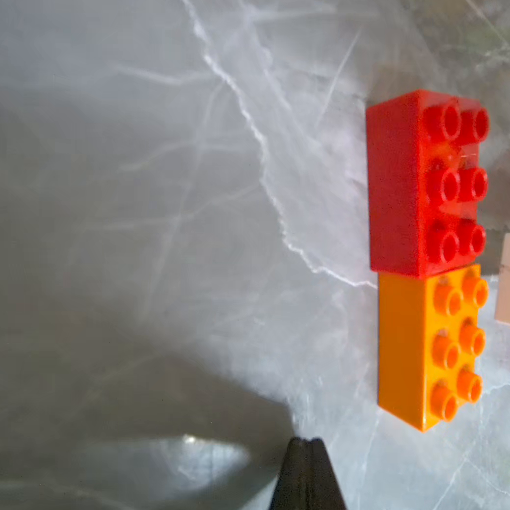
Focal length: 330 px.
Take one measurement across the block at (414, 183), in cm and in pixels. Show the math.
Real size: about 3.7 cm
Edges: (368, 185), (487, 182)
Size in pixels = sqrt((487 - 368)^2 + (185 - 182)^2) = 119 px
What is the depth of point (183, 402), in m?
0.078
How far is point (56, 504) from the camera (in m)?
0.065
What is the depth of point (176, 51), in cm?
6.8
